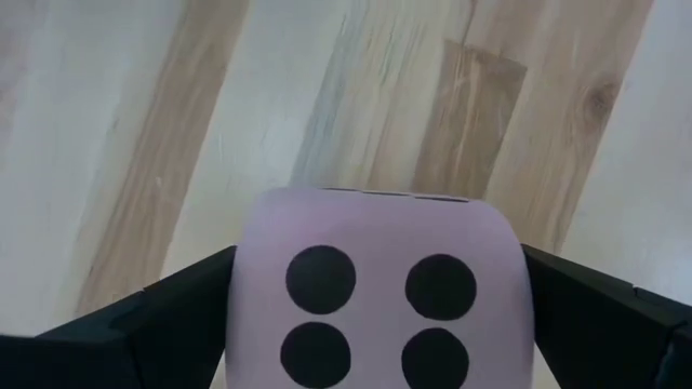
What distance lies between the pink die and the tips of the gripper? (Unit: m) Return JSON.
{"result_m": 0.028}
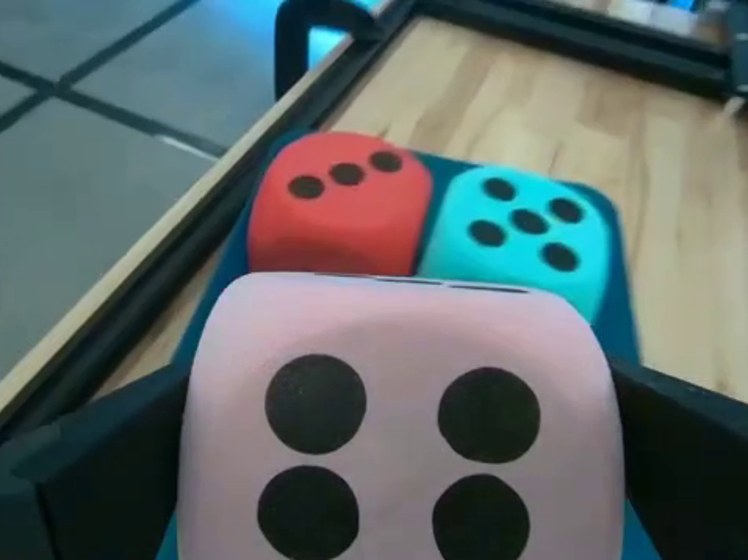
What distance lies between the red die located at (343,196) and the tips of the gripper? (Unit: m) Return JSON.
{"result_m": 0.136}
